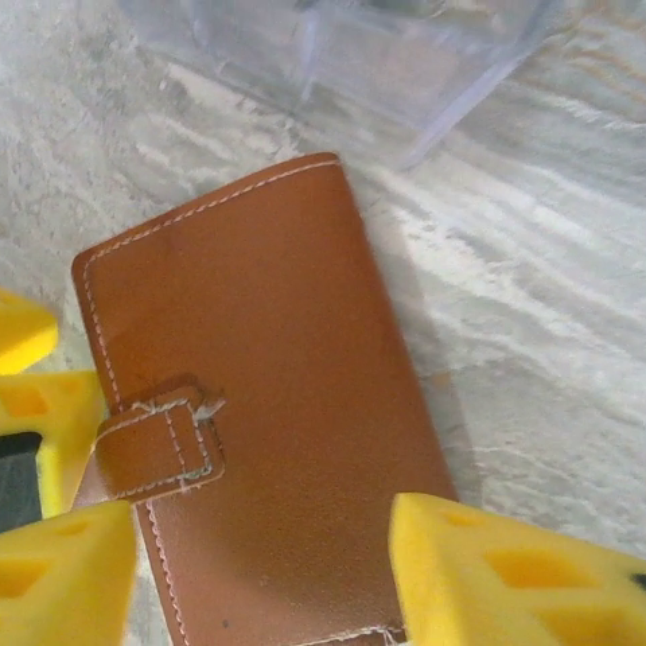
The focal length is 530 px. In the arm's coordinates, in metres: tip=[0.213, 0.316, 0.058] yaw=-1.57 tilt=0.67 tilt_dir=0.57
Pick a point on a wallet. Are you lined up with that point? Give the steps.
Wallet: pixel (261, 440)
Spot straight below the gripper: (304, 496)
Error right in the picture ≈ -0.009 m
Error up in the picture ≈ 0.012 m
Picture right, in the arm's axes = (cos(yaw), sin(yaw)) = (cos(-1.57), sin(-1.57)) = (0.001, -1.000)
Picture up, in the arm's axes = (-sin(yaw), cos(yaw)) = (1.000, 0.001)
Move = error right × picture right + error up × picture up = -0.009 × (0.001, -1.000) + 0.012 × (1.000, 0.001) = (0.012, 0.009) m
New position = tip + move = (0.213, 0.316) + (0.012, 0.009) = (0.225, 0.325) m
Distance to move = √(0.012² + 0.009²) = 0.015 m
Lined up (within 0.02 m)? 0.015 < 0.02, so yes
